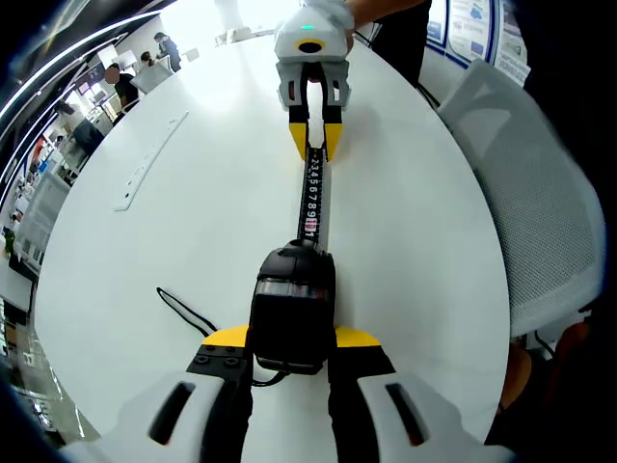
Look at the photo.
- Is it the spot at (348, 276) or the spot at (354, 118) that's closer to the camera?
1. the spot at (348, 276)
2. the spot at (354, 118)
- 1. the spot at (348, 276)
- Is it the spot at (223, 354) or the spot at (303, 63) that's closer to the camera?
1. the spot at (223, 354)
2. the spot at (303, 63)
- 1. the spot at (223, 354)
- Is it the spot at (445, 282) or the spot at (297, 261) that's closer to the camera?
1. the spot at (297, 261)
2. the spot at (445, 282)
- 1. the spot at (297, 261)
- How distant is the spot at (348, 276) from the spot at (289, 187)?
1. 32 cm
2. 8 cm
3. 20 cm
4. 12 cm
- 4. 12 cm
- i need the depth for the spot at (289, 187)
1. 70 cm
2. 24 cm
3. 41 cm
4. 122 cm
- 2. 24 cm
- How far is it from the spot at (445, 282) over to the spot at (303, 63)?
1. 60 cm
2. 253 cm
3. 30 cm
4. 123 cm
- 3. 30 cm
